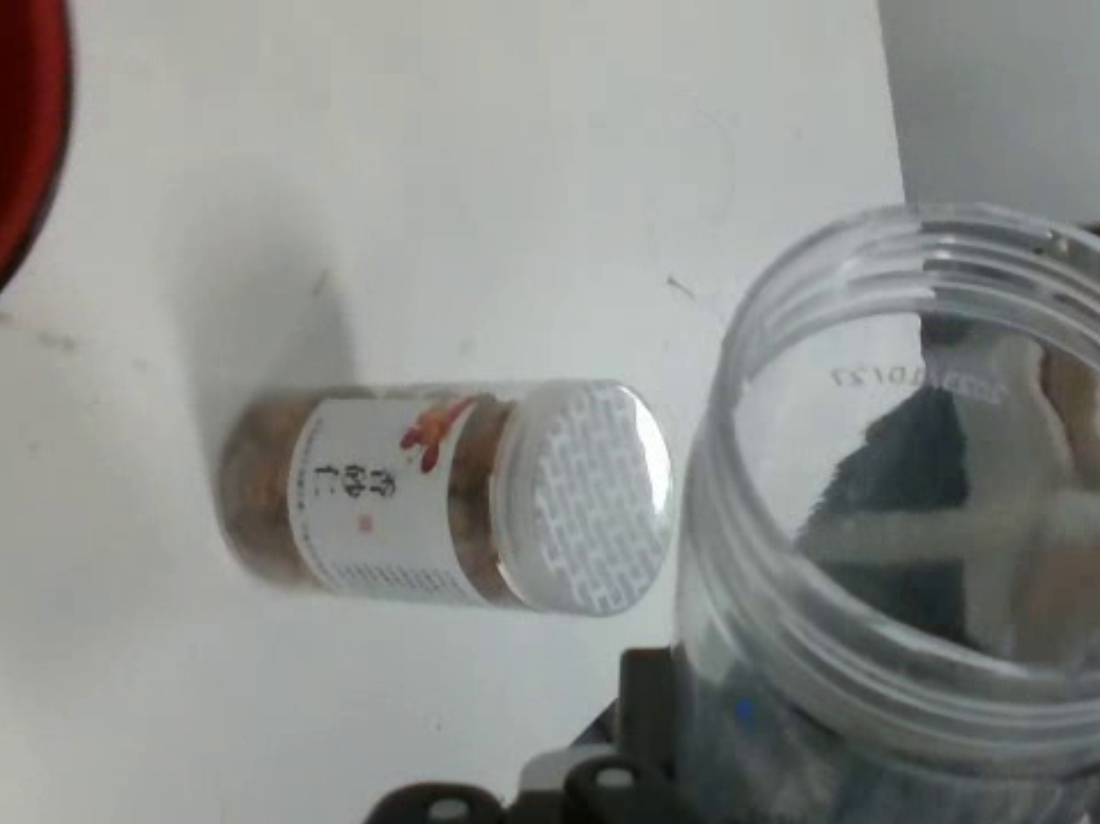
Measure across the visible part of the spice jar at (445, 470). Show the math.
Physical span ≈ 5.9 cm
Edge pixels: (445, 386), (445, 602)
Span in the image = 602 - 386 = 216 px
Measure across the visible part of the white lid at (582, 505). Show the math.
Physical span ≈ 6.1 cm
Edge pixels: (582, 382), (582, 613)
Span in the image = 613 - 382 = 231 px
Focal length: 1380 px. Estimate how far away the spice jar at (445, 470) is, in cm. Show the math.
Distance from the camera = focal length * physical span / span in the image = 1380 * 5.9 / 216 = 37.7 cm
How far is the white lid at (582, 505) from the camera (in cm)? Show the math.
Distance from the camera = focal length * physical span / span in the image = 1380 * 6.1 / 231 = 36.4 cm
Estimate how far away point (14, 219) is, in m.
0.291
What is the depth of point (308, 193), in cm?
43.5
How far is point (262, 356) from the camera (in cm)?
42.2
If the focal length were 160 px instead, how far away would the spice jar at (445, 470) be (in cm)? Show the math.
Distance from the camera = focal length * physical span / span in the image = 160 * 5.9 / 216 = 4.4 cm
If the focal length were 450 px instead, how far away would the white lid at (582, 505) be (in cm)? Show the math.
Distance from the camera = focal length * physical span / span in the image = 450 * 6.1 / 231 = 11.9 cm
